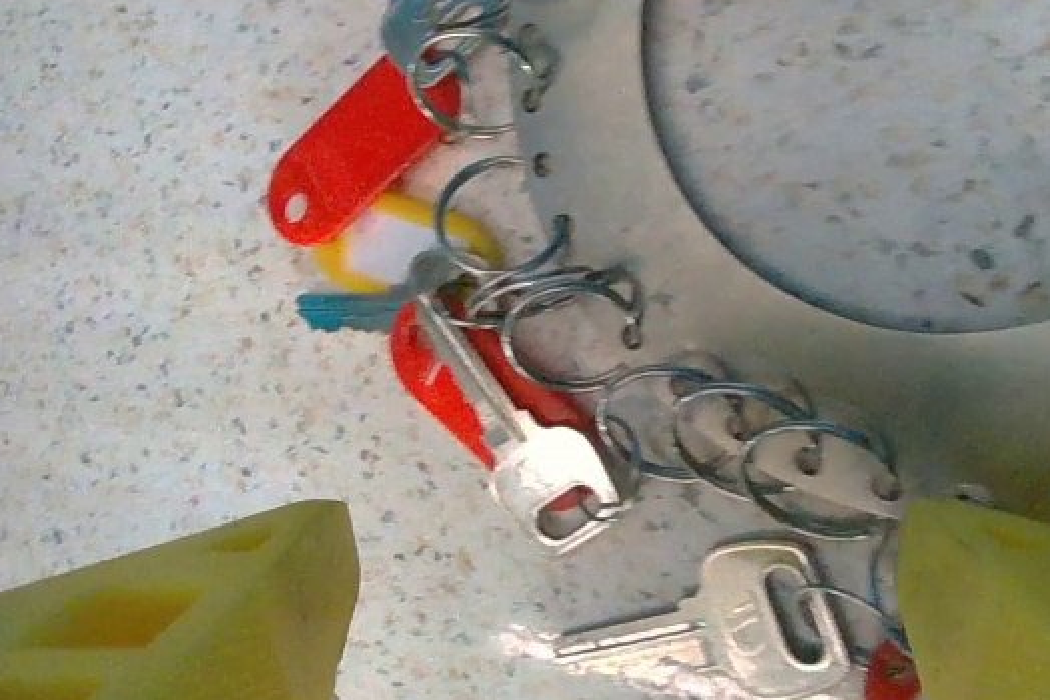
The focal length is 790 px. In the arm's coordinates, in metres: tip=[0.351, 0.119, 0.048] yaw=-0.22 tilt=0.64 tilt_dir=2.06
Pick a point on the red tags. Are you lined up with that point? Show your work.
Red tags: pixel (359, 149)
Going straight down, the gripper lands at: (722, 462)
Offset right in the picture ≈ -0.071 m
Offset up in the picture ≈ 0.055 m
Picture right, in the arm's axes = (cos(yaw), sin(yaw)) = (cos(-0.22), sin(-0.22)) = (0.976, -0.218)
Picture up, in the arm's axes = (-sin(yaw), cos(yaw)) = (0.218, 0.976)
Move = offset right × picture right + offset up × picture up = -0.071 × (0.976, -0.218) + 0.055 × (0.218, 0.976) = (-0.057, 0.069) m
New position = tip + move = (0.351, 0.119) + (-0.057, 0.069) = (0.294, 0.188) m
Distance to move = √((-0.057)² + 0.069²) = 0.089 m
Lined up (within 0.02 m)? 0.089 ≥ 0.02, so no
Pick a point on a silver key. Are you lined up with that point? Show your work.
Silver key: pixel (740, 618)
Going straight down, the gripper lands at: (722, 462)
Offset right in the picture ≈ 0.002 m
Offset up in the picture ≈ -0.025 m
Picture right, in the arm's axes = (cos(yaw), sin(yaw)) = (cos(-0.22), sin(-0.22)) = (0.976, -0.218)
Picture up, in the arm's axes = (-sin(yaw), cos(yaw)) = (0.218, 0.976)
Move = offset right × picture right + offset up × picture up = 0.002 × (0.976, -0.218) + (-0.025) × (0.218, 0.976) = (-0.003, -0.025) m
New position = tip + move = (0.351, 0.119) + (-0.003, -0.025) = (0.348, 0.094) m
Distance to move = √((-0.003)² + (-0.025)²) = 0.025 m
Lined up (within 0.02 m)? 0.025 ≥ 0.02, so no
